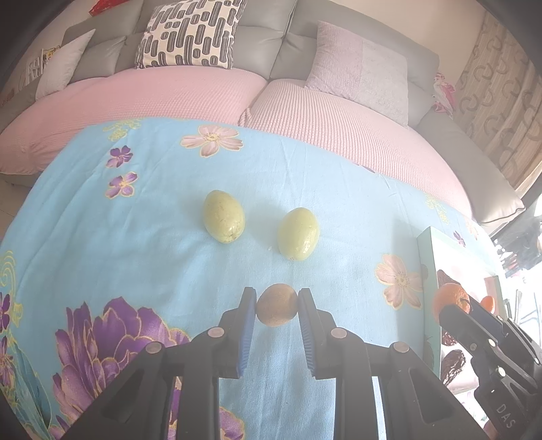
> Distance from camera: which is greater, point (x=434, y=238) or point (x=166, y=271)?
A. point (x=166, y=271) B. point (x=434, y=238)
B. point (x=434, y=238)
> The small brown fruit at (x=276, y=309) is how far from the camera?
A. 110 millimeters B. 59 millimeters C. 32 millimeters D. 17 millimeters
A. 110 millimeters
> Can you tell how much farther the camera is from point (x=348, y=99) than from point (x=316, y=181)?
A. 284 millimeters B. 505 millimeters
A. 284 millimeters
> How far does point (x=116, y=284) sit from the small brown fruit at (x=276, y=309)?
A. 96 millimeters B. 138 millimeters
B. 138 millimeters
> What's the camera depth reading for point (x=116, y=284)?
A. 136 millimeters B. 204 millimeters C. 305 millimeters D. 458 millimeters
A. 136 millimeters
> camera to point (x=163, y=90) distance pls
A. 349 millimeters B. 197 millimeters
A. 349 millimeters
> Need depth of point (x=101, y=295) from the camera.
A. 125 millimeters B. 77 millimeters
A. 125 millimeters
